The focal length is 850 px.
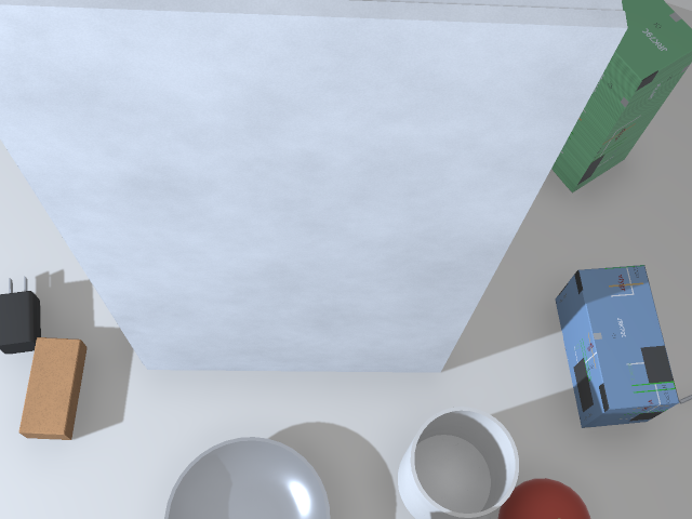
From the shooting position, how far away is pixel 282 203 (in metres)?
0.454

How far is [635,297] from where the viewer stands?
0.720 meters

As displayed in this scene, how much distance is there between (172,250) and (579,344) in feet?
1.280

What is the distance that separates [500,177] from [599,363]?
1.066 ft

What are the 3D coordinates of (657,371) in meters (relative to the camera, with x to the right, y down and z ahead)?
(0.257, 0.092, 0.695)

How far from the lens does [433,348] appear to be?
0.696 m

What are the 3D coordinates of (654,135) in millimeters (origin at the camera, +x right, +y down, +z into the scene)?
(319, -128, 871)

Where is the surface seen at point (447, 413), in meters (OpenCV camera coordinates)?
(0.078, 0.119, 0.653)

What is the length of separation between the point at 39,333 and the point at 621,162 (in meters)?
0.580

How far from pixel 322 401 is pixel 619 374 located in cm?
25.2

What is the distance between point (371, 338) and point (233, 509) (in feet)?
0.612

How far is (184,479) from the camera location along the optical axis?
69.2cm

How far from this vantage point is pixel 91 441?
0.727m

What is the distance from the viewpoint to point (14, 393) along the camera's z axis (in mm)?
740

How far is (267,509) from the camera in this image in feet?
2.320

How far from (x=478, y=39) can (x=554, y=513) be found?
0.445 meters

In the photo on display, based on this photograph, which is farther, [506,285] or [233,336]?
[506,285]

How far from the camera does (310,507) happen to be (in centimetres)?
70.0

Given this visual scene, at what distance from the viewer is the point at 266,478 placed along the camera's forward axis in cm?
71.6
